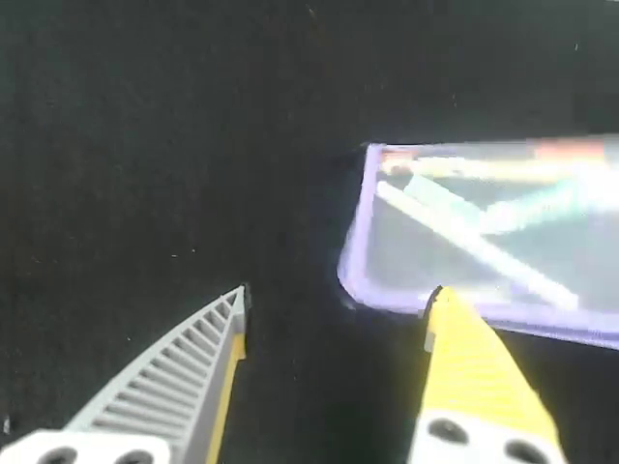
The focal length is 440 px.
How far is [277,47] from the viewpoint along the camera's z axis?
1.025ft

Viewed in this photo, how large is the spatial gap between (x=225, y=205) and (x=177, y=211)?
0.032 meters

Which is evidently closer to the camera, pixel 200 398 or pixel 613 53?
pixel 200 398

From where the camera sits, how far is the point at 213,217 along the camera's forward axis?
0.952 feet

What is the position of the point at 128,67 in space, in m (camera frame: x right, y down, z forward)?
(-0.118, -0.109, 0.303)

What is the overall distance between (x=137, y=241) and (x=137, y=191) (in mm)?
34

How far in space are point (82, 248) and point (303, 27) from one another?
0.213 meters

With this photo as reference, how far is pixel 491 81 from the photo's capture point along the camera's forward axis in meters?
0.323

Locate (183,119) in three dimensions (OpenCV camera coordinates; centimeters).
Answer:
(-8.0, -7.3, 30.3)

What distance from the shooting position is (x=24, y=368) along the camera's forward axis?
0.265 meters

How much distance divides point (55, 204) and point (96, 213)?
0.026 m

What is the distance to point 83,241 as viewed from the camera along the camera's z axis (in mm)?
283

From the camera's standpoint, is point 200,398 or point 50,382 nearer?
point 200,398

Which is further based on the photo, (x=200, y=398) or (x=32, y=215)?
(x=32, y=215)

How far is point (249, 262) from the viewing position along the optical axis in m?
0.285

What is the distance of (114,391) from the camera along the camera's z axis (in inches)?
3.44

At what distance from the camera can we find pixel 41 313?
10.64 inches

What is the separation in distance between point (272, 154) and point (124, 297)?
134 mm

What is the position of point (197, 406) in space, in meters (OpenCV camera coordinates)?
(-0.020, 0.036, 0.088)

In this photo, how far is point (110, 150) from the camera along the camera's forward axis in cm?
29.6

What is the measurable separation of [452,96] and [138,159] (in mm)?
224
